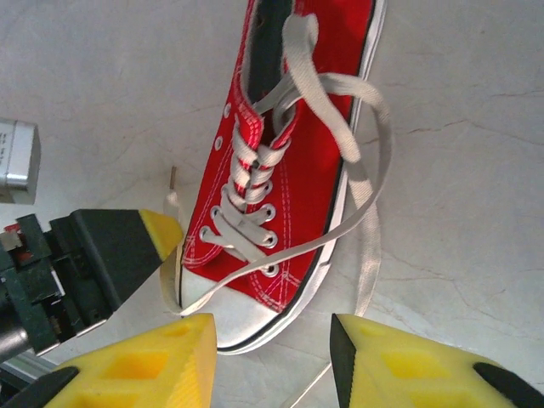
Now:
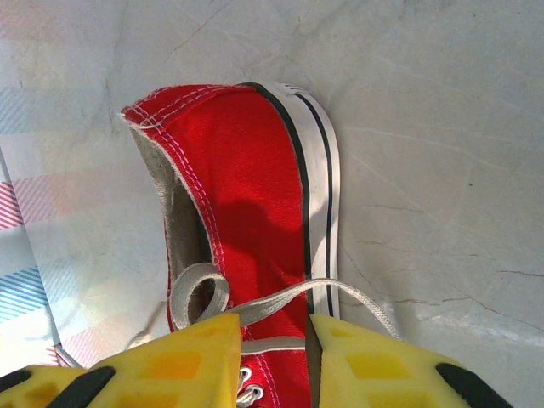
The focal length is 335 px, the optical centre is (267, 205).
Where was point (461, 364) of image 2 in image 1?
[449, 176]
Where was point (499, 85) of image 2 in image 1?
out of view
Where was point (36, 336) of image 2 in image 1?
out of view
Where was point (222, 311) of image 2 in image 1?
[291, 89]
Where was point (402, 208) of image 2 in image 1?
[426, 54]
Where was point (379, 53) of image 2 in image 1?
out of view
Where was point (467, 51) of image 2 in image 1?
out of view
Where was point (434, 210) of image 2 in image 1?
[451, 53]
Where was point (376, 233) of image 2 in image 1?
[400, 76]
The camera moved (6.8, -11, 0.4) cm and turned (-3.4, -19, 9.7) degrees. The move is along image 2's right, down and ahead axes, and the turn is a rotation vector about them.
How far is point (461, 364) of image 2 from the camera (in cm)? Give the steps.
In image 1: (449, 176)
Lens distortion: small
Without the rotation = (449, 176) rotated by (3.4, 19, -9.7) degrees = (623, 93)
Disparity in y = 93 - 364 = -271 px
Pixels from centre = 93 - 205 = -112 px
Depth = (focal length * move down - pixels from centre * move ahead) / disparity = (335 * (-11) - (-112) * 0.4) / (-271) = (-3685 - (-44.8)) / (-271) = -3640.2 / (-271) = 13.4 cm
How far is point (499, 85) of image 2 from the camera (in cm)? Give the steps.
In image 1: out of view, so can't triangulate
Estimated depth ~ 10.3 cm
